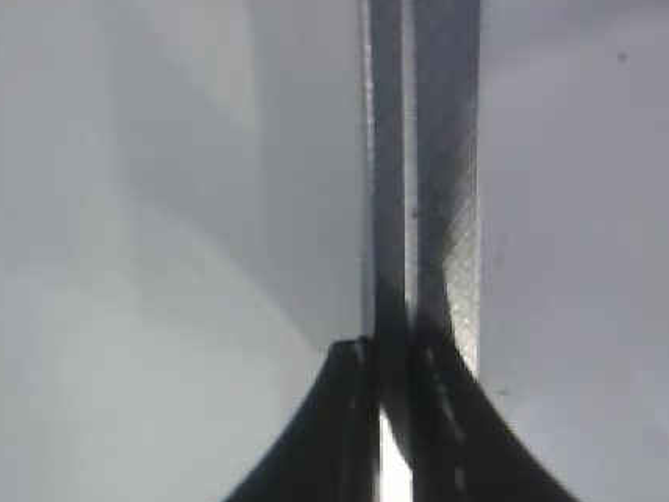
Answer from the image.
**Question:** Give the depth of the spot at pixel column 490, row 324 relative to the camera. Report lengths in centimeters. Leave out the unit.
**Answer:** 12.4

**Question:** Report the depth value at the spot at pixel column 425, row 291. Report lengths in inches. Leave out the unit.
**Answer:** 4.8

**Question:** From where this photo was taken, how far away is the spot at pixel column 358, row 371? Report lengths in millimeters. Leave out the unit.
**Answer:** 105

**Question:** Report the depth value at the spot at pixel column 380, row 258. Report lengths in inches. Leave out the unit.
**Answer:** 4.7

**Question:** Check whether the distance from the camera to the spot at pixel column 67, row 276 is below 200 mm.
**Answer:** yes

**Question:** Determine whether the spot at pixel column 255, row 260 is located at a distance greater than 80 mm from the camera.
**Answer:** yes

